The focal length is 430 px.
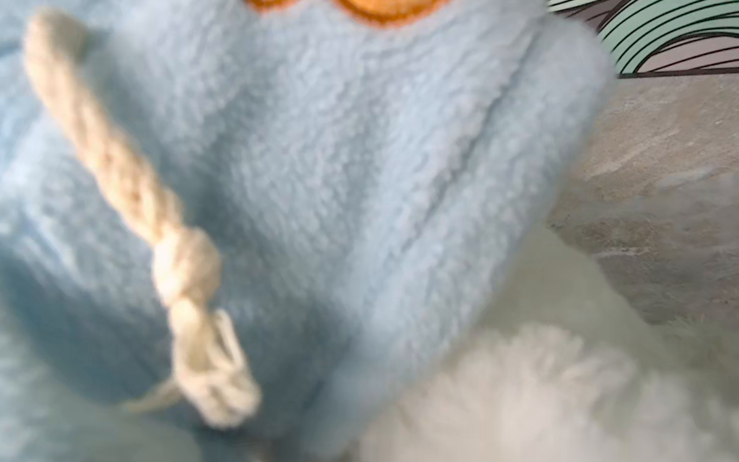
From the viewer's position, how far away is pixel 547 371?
0.066 meters

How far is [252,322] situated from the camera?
0.189 ft

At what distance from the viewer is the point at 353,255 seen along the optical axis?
0.062 m

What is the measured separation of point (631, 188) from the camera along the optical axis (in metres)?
0.349

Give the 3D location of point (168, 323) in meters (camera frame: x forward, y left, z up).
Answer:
(0.052, 0.026, -0.011)

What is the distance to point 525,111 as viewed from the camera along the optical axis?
0.067m

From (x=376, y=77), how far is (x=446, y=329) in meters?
0.036

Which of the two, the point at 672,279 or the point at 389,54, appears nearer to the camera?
the point at 389,54

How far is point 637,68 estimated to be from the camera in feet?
1.578

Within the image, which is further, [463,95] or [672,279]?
[672,279]

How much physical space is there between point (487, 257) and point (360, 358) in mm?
23

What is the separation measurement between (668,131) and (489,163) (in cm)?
38.7

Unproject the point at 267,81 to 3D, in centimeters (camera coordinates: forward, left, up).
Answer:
(6.3, 1.5, 2.0)

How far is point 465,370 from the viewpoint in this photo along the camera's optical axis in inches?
2.65

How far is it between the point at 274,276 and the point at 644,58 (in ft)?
1.719

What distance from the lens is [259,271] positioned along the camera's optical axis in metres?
0.059

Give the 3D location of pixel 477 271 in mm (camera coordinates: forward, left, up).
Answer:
(63, -15, -6)

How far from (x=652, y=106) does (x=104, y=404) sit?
18.35 inches

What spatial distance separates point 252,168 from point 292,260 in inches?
0.53

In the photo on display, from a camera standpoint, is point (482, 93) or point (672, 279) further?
point (672, 279)

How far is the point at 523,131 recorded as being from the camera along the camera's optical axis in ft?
0.218
